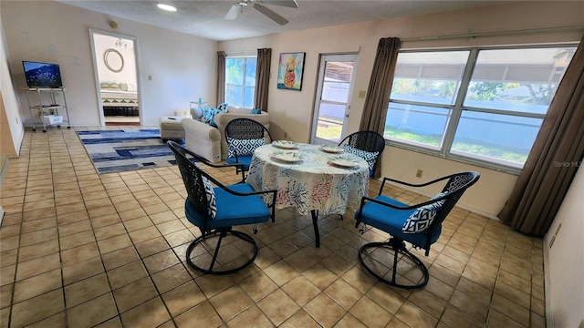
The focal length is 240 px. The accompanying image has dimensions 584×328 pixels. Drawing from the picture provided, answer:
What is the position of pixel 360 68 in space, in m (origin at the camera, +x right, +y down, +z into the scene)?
(1.07, -1.49, 3.79)

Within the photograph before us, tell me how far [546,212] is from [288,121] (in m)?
3.95

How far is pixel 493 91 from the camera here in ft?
9.12

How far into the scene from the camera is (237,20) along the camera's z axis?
4285 mm

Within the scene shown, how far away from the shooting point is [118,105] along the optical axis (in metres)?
6.70

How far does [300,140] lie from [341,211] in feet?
10.2

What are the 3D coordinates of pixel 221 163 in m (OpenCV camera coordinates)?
(-1.14, -0.01, 3.91)

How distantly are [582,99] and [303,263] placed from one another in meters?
2.89

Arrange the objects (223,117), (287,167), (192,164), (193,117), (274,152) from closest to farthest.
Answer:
(192,164) < (287,167) < (274,152) < (223,117) < (193,117)

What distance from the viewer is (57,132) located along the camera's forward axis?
15.3 ft

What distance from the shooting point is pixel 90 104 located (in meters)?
5.32

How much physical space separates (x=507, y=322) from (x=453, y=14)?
125 inches

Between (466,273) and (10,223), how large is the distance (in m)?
3.64

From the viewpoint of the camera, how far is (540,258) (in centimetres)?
219

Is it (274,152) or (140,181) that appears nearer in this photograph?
(274,152)

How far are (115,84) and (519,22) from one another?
905 cm

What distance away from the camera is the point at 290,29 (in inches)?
179

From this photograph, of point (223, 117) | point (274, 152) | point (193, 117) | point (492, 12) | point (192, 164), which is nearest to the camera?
point (192, 164)

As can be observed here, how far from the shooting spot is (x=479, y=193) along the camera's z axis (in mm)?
2938

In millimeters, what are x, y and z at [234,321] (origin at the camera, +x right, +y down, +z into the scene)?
(-317, 861, 1330)

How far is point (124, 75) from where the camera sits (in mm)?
7598

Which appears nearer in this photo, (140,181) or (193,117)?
(140,181)

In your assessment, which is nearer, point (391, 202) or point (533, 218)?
point (391, 202)
